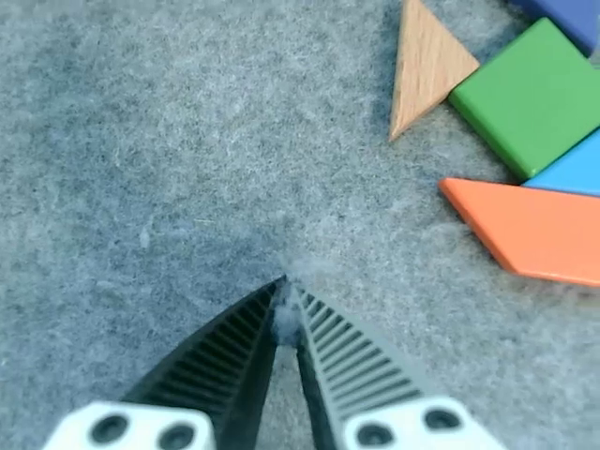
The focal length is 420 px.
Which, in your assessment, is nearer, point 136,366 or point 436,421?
point 436,421

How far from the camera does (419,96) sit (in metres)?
0.126

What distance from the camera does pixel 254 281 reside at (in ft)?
0.443

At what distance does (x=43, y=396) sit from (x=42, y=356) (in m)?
0.013

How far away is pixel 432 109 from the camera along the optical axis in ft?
0.439

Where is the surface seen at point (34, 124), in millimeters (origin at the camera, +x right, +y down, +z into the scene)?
(-93, -36, 149)

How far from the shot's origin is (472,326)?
0.416 ft

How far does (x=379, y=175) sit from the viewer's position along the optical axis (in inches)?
5.27

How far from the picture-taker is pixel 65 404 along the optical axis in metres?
0.139

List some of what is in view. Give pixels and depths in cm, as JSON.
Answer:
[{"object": "tan triangle", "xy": [427, 60], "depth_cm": 12.7}]

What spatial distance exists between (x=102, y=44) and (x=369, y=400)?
14.4 cm

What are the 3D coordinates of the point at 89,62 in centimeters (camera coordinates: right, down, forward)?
(-7.3, -5.7, 14.8)

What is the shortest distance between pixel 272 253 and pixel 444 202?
2.21 inches

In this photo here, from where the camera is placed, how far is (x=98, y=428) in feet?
0.240

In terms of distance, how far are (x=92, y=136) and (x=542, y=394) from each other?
0.164m

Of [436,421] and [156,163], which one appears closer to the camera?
[436,421]

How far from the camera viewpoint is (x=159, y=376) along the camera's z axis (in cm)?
8.8

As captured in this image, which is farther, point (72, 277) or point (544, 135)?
point (72, 277)
